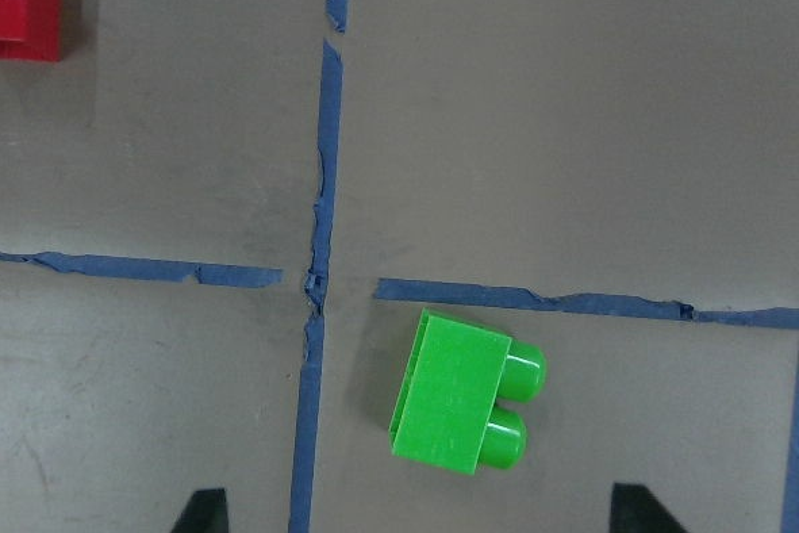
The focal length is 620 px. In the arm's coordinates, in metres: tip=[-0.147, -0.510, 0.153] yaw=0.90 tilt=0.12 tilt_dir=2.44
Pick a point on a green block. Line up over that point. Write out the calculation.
Green block: pixel (449, 424)
Where the gripper would land: (397, 417)
Offset right in the image ≈ 0.022 m
Offset up in the image ≈ -0.003 m
Image right, in the arm's axes = (cos(yaw), sin(yaw)) = (cos(0.90), sin(0.90)) = (0.622, 0.783)
Image up, in the arm's axes = (-sin(yaw), cos(yaw)) = (-0.783, 0.622)
Move = offset right * image right + offset up * image up = 0.022 * (0.622, 0.783) + (-0.003) * (-0.783, 0.622) = (0.016, 0.015) m
New position = tip + move = (-0.147, -0.510) + (0.016, 0.015) = (-0.131, -0.495) m
Distance to move = sqrt(0.016^2 + 0.015^2) = 0.022 m
Lined up already (within 0.02 m)? 0.022 >= 0.02, so no
